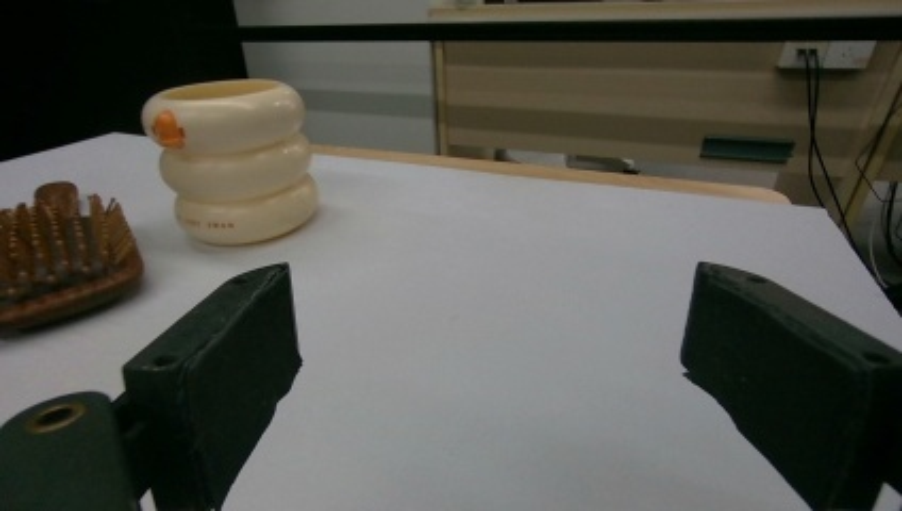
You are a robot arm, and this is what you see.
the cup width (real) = 3.8 in
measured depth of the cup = 11.6 in
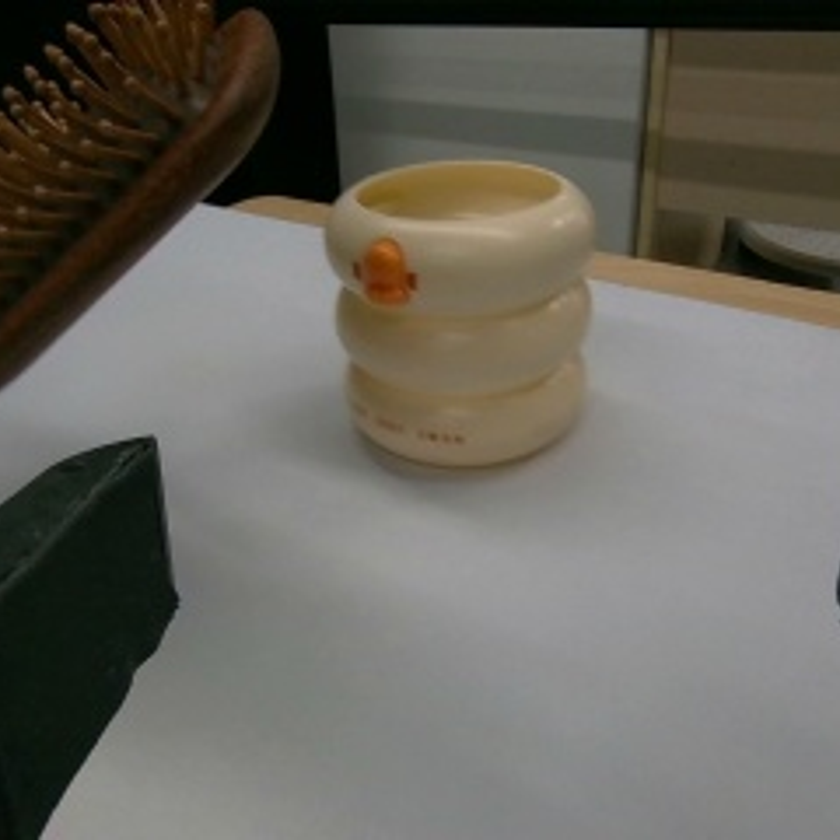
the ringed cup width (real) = 3.8 in
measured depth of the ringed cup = 10.4 in
